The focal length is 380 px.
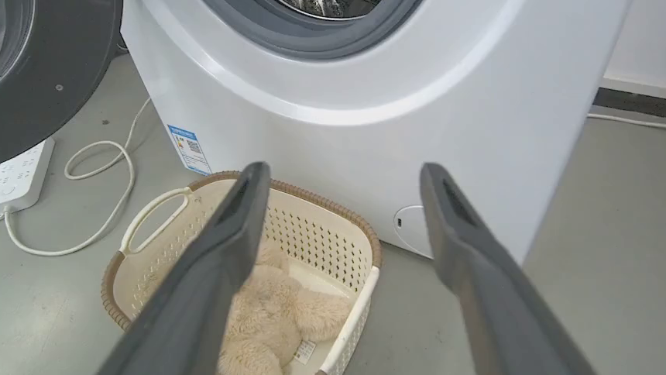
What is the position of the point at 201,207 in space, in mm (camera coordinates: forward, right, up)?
(561, -191, -28)

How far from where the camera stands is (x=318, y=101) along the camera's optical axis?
18.56 inches

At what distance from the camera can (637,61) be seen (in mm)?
718

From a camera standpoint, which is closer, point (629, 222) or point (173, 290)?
point (173, 290)

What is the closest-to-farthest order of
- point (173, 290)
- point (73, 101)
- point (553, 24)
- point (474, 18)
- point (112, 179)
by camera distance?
point (173, 290) < point (553, 24) < point (474, 18) < point (73, 101) < point (112, 179)

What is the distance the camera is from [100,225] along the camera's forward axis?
2.360 ft

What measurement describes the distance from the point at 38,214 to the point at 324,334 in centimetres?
65.6

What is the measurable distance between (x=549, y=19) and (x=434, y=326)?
1.349 ft

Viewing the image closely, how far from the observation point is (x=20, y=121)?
455 millimetres

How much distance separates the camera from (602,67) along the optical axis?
0.281m

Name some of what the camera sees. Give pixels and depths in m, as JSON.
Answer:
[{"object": "power strip", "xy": [18, 180], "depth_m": 0.797}, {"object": "washer", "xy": [336, 109], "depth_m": 0.465}]

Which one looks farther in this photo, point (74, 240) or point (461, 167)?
point (74, 240)

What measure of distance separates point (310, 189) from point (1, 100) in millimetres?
401

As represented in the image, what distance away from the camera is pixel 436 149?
414 millimetres

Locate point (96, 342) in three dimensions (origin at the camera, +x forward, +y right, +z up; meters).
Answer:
(0.563, -0.341, -0.222)

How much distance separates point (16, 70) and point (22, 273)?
412 millimetres

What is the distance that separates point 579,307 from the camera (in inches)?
20.93

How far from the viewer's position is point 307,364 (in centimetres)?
48.1
